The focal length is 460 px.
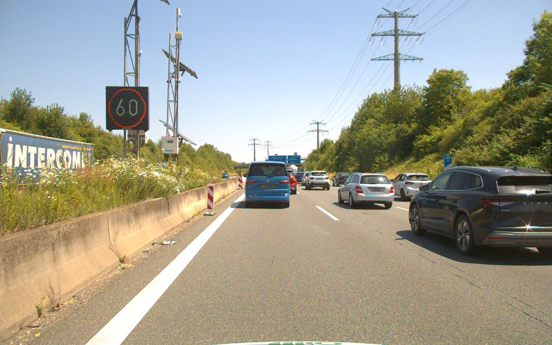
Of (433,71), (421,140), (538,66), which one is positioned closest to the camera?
(538,66)

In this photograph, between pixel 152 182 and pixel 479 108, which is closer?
pixel 152 182

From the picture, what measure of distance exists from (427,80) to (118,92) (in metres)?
55.3

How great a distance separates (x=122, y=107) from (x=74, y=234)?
23.2 ft

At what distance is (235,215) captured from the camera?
15.9m

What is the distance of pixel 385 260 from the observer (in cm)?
790

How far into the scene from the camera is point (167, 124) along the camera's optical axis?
17.8m

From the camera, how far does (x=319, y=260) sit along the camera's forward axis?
26.2 feet

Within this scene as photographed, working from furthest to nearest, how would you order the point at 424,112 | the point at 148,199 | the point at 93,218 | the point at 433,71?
the point at 433,71, the point at 424,112, the point at 148,199, the point at 93,218

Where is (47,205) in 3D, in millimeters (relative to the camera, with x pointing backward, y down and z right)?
(-5949, 441, -2985)

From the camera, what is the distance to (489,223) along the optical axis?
7.93 meters

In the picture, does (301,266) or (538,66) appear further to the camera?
(538,66)

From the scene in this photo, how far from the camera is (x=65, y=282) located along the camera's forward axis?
17.9 ft

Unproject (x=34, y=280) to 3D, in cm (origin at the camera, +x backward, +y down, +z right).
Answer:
(-488, 111, -259)

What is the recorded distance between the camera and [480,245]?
26.9ft

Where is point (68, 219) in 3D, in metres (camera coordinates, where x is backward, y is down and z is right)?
(-6.51, 0.67, -2.97)

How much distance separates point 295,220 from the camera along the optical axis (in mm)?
14335

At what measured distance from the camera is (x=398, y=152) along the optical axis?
65.5m

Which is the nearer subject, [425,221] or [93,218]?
[93,218]

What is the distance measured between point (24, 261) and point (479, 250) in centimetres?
719

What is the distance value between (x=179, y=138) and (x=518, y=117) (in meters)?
27.6

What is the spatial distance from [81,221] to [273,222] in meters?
8.05

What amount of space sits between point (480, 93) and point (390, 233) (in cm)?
4945
